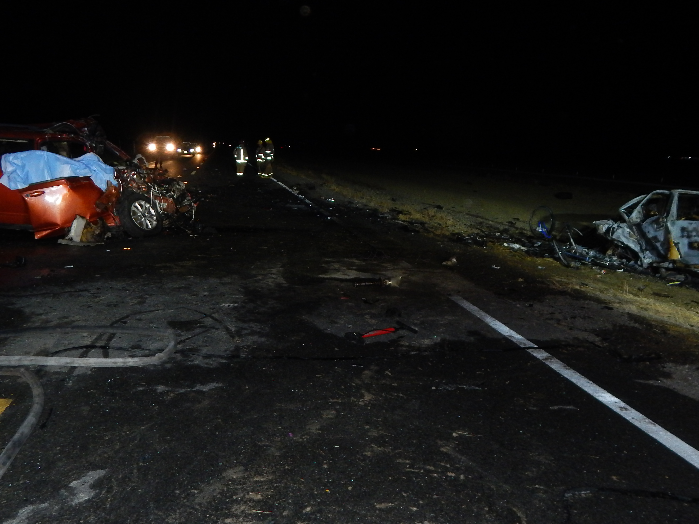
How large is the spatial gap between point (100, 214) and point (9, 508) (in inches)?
296

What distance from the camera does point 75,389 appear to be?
4.07 meters

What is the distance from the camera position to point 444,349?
16.9 feet

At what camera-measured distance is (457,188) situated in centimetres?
2515

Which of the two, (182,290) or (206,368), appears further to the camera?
(182,290)

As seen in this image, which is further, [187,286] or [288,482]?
[187,286]

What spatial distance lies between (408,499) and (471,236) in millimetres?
9324

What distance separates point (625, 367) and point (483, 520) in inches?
107

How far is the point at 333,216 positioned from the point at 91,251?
6.40m

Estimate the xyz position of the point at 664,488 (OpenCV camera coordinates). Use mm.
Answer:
(1704, 1226, 3184)

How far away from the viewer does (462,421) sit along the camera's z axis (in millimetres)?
3841

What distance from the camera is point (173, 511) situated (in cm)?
282

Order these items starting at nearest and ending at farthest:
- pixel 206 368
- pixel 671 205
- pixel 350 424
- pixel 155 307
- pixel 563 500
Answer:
pixel 563 500
pixel 350 424
pixel 206 368
pixel 155 307
pixel 671 205

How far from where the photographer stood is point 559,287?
7788 mm

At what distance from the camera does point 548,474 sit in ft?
10.7

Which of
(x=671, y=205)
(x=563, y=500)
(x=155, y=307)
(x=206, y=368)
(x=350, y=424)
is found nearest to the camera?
(x=563, y=500)

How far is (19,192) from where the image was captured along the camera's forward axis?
8926 millimetres

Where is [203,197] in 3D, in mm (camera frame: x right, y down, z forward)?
(-4192, -1872, 16607)

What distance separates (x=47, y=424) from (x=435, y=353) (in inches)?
119

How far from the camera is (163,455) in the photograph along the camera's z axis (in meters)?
3.29

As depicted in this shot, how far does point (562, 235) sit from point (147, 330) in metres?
9.90

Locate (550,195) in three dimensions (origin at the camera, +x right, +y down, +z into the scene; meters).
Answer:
(7.85, -2.59, 22.91)

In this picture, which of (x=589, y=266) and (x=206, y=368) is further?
(x=589, y=266)
